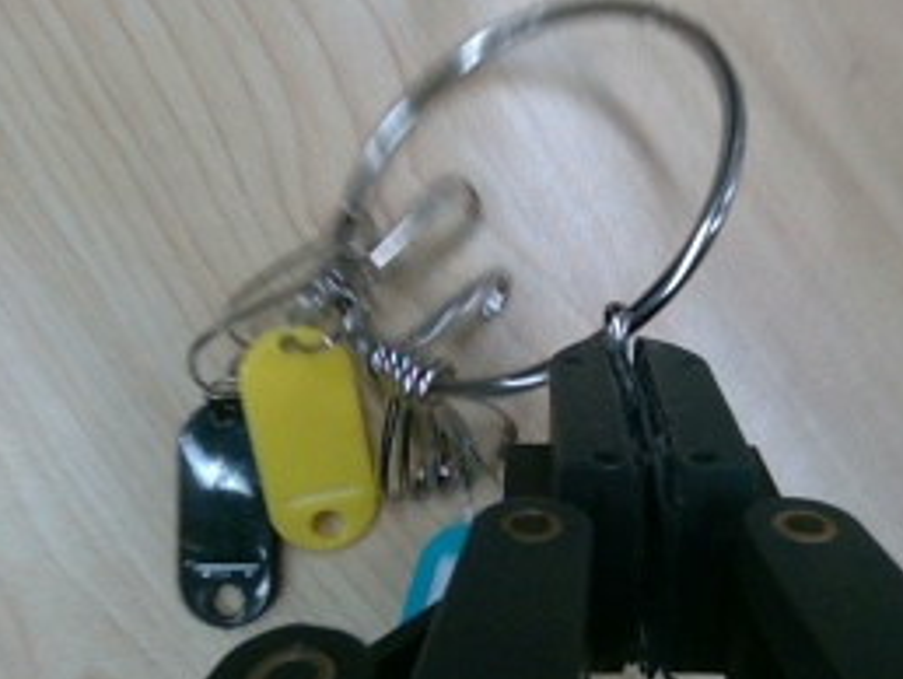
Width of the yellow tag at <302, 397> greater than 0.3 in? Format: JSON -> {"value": true}
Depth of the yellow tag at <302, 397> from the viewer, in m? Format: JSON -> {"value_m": 0.146}
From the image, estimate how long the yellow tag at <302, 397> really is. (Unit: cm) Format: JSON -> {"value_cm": 4.3}
